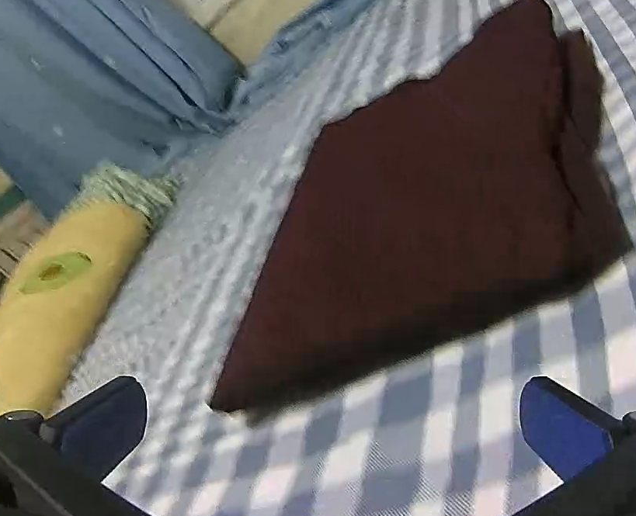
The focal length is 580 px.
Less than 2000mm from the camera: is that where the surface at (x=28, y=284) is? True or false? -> true
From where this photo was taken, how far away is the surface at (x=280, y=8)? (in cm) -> 146.3cm
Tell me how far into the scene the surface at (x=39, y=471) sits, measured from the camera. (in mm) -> 69mm
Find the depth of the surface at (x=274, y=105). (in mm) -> 1244mm
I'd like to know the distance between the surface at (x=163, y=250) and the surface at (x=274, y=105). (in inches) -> 16.9in
